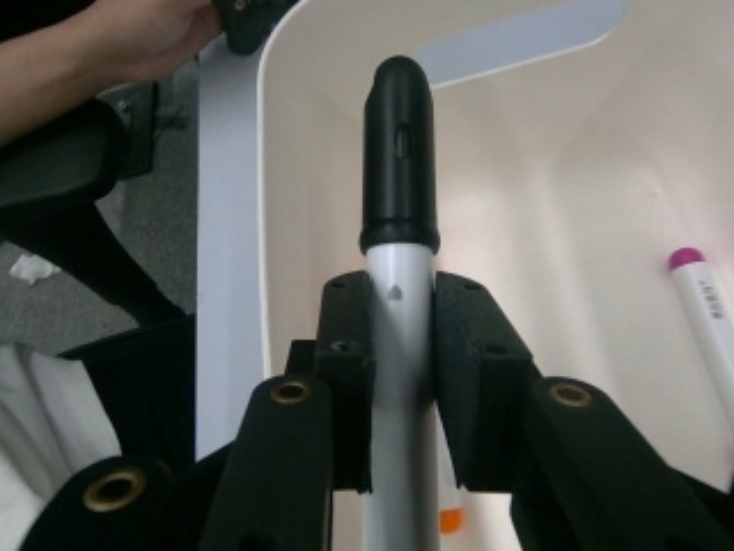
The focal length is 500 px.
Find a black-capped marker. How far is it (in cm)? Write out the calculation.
Pixel: (397, 173)
Opposite edges: (365, 153), (434, 153)
Apparent size = 434 - 365 = 69 px
True size: about 1.6 cm
Depth = focal length * true size / apparent size = 500 * 1.6 / 69 = 11.6 cm
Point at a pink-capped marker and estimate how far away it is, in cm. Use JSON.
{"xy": [728, 368], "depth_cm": 20.8}
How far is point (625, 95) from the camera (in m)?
0.226
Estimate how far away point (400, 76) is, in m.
0.122
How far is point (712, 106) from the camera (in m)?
0.209
